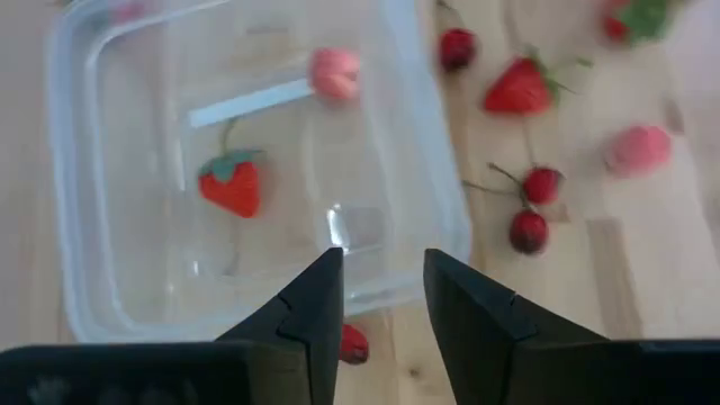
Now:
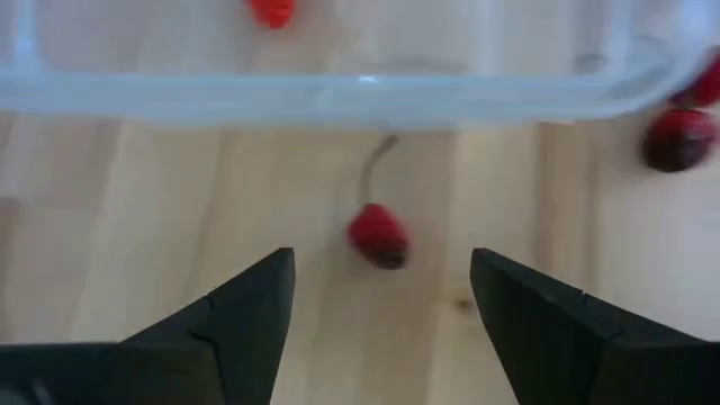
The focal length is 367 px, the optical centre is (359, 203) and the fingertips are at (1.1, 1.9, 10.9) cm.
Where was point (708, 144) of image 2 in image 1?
[542, 236]
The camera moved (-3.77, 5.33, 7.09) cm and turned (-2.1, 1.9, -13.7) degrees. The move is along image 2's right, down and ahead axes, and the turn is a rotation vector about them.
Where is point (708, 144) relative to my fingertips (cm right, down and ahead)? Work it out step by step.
In image 1: (542, 236)
Lens distortion: small
Corrected for the turn = (542, 236) rotated by (2.1, -1.9, 13.7) degrees = (515, 262)
Parallax in x = 515 − 708 = -193 px
Pixels from centre = 515 − 359 = 156 px
Depth = (focal length × move right − pixels from centre × move ahead) / parallax = (367 × (-3.77) − 156 × 7.09) / (-193) = (-1383.59 − 1106.04) / (-193) = -2489.63 / (-193) = 12.9 cm
Right of the camera = (x − centre x) × depth / focal length = (708 − 359) × 12.9 / 367 = 12.3 cm
Down from the camera = (y − centre y) × depth / focal length = (144 − 203) × 12.9 / 367 = -2.1 cm
From the fingertips = (right, down, depth) − fingertips = (12.3, -2.1, 12.9) − (1.1, 1.9, 10.9) = (11.2, -4.0, 2.0) cm
Between the fingers? no
